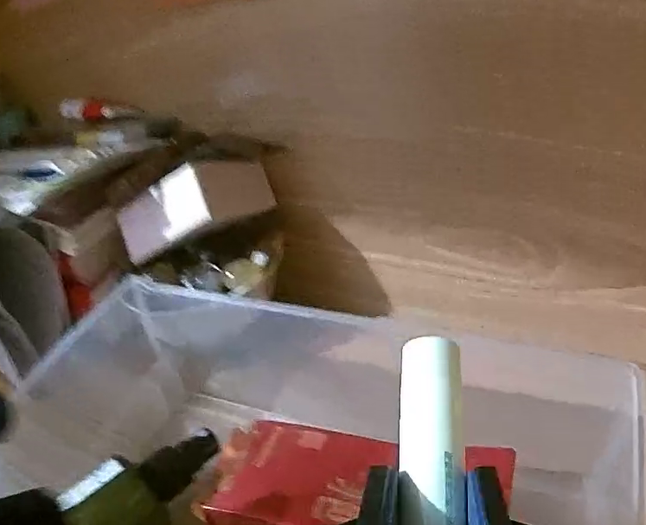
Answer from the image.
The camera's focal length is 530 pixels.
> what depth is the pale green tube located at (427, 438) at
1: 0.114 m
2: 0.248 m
1
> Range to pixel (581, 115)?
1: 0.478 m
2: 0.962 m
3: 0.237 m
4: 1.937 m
3
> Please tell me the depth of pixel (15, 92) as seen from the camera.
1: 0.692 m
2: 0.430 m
2
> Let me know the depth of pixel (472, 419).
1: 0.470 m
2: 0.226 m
2
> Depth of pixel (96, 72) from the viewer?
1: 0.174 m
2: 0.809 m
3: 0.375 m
3
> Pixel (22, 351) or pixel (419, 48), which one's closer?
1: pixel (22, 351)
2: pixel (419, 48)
2
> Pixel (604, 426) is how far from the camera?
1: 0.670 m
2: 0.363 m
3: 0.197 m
3
